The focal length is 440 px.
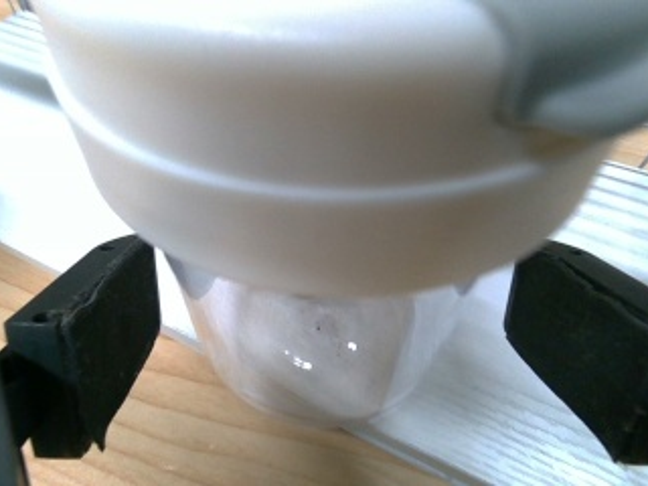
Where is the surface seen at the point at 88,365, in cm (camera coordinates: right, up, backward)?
(-3.6, -1.9, -6.5)

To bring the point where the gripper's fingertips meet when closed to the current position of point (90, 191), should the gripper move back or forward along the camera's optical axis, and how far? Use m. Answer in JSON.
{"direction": "forward", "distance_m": 0.069}

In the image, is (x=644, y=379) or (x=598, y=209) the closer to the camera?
(x=644, y=379)

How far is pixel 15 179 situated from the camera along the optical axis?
0.611ft

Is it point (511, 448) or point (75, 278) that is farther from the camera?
point (511, 448)

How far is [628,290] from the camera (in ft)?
0.239

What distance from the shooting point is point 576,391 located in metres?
0.077

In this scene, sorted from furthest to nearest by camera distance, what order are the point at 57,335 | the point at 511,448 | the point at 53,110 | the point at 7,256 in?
the point at 53,110 > the point at 7,256 > the point at 511,448 > the point at 57,335

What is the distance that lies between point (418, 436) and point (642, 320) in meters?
0.076

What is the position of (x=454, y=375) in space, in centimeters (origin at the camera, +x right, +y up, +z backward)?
(4.0, -4.1, -13.7)

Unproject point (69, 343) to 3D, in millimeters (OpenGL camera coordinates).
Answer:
(-37, -15, -61)

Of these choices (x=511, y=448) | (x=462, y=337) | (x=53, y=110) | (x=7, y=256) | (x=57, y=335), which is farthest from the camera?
(x=53, y=110)

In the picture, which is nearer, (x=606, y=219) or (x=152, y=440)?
(x=152, y=440)

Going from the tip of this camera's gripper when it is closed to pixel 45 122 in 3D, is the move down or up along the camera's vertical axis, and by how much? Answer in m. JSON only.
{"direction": "up", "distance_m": 0.067}

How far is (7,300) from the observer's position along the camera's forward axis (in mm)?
165

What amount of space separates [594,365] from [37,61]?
30.2cm

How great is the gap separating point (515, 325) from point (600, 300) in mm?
19

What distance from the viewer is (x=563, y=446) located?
126 mm

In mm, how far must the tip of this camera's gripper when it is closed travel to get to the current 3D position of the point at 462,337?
59

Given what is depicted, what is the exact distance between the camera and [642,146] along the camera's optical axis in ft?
0.765

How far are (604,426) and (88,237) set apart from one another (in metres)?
0.169

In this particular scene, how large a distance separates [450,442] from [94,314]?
0.337 feet

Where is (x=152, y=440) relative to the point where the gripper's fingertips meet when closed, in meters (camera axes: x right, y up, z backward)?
(-0.056, -0.057, -0.024)

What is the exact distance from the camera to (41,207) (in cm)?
17.6

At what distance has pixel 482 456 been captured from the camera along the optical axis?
0.406 ft

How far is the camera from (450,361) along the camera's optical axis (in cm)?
14.0

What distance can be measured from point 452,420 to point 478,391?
0.013m
